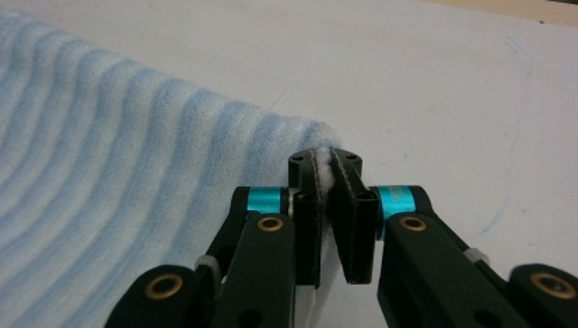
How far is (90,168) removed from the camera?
0.552ft

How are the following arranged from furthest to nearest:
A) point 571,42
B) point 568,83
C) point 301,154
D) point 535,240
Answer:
point 571,42, point 568,83, point 535,240, point 301,154

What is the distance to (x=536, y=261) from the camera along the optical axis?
0.124 m

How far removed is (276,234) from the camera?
6.5 cm

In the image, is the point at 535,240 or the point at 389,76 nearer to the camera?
the point at 535,240

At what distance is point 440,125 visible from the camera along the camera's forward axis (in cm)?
17.1

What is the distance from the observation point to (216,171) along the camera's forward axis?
138 mm

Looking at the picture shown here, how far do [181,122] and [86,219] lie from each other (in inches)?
2.61

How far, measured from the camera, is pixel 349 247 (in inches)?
3.15

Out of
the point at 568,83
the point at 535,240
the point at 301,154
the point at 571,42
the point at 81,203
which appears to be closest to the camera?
the point at 301,154

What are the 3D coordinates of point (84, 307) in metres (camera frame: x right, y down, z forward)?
(-0.073, 0.052, 0.109)

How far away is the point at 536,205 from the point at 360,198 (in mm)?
114

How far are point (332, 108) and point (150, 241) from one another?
0.123 m

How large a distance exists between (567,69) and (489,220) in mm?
129

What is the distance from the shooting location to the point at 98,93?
0.587ft

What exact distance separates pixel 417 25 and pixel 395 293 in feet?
0.731

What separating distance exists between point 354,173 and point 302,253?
28mm

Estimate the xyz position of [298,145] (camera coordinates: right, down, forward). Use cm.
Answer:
(0.4, -0.8, 12.5)

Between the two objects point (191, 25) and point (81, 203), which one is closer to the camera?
point (81, 203)

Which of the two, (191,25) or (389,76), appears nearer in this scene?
(389,76)

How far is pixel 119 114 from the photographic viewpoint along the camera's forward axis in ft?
0.562

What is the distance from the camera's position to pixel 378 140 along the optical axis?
0.554ft

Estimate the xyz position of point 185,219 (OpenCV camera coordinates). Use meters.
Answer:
(-0.046, 0.024, 0.135)
